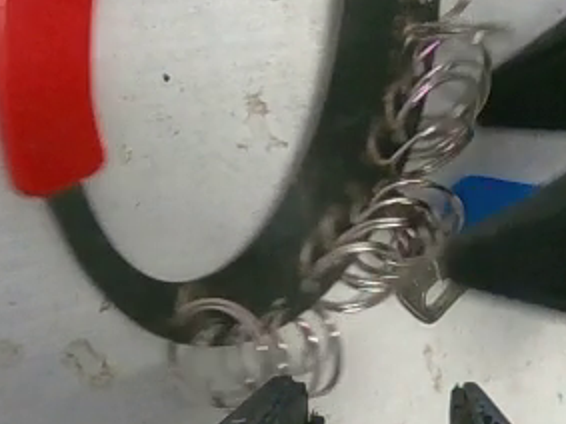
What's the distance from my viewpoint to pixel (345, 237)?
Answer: 20.1 cm
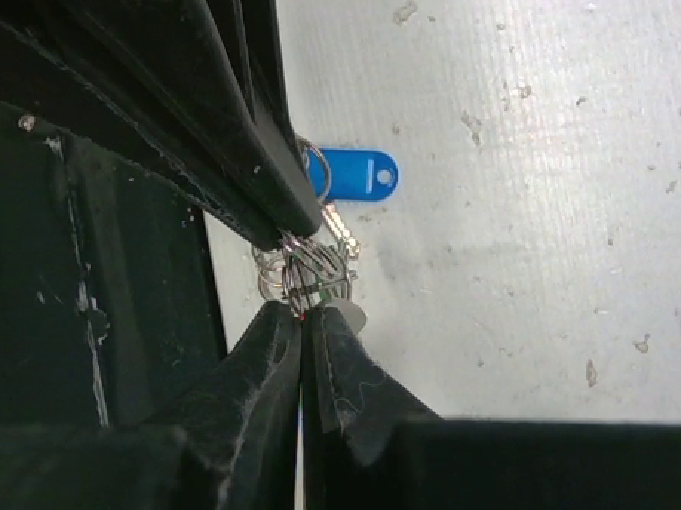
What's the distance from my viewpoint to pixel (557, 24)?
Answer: 27.3 cm
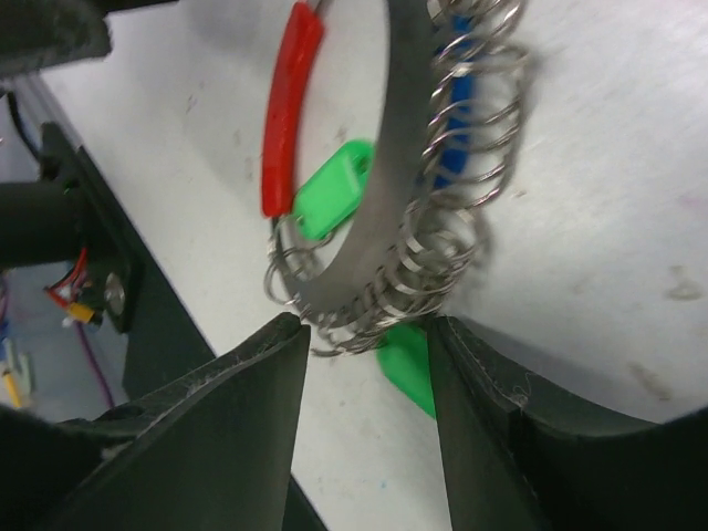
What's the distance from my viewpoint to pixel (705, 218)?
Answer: 9.7 cm
